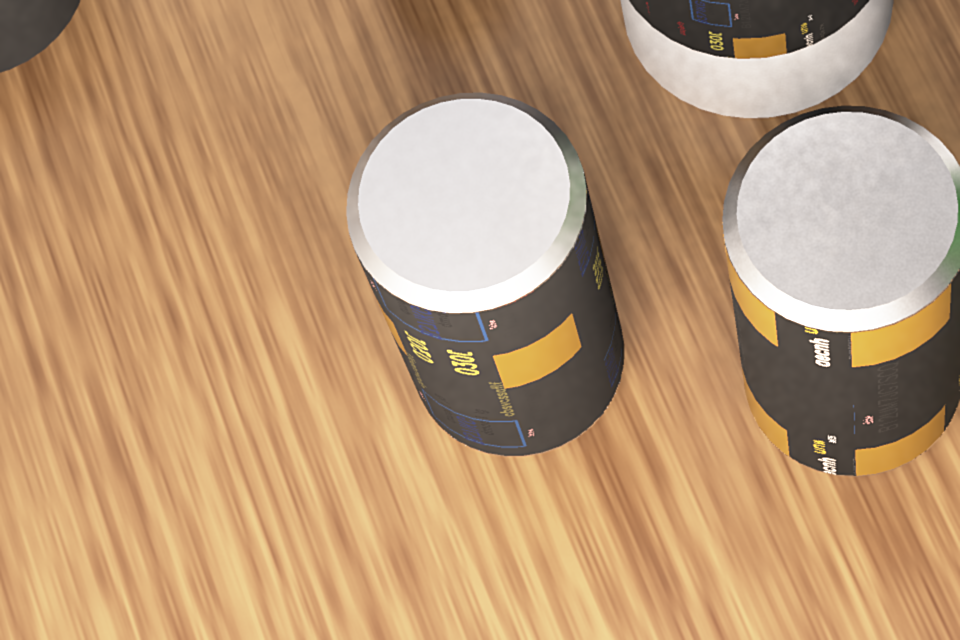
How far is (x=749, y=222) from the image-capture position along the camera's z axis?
71.5 centimetres

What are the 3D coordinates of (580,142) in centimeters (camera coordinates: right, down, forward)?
(3.2, -5.7, 86.8)

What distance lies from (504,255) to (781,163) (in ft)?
0.256

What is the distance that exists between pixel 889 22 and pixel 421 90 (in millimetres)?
153

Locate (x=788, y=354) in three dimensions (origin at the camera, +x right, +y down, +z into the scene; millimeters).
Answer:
(84, 9, 732)

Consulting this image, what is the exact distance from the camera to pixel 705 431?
82.4 cm

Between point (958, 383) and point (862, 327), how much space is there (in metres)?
0.099

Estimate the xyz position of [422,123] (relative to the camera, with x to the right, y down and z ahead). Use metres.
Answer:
(-0.016, -0.054, 0.740)

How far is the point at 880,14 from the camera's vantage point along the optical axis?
0.848m

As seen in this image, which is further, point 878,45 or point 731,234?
point 878,45

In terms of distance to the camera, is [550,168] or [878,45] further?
[878,45]

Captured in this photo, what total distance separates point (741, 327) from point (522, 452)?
98 mm

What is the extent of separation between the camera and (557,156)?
2.397ft

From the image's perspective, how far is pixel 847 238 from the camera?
709 millimetres

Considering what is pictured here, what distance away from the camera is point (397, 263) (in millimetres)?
725

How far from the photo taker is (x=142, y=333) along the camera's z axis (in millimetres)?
864

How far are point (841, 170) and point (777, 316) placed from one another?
43 mm

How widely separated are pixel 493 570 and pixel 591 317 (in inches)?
3.71

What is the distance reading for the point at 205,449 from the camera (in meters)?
0.845

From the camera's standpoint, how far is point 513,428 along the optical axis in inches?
31.57

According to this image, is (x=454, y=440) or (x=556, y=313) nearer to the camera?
(x=556, y=313)
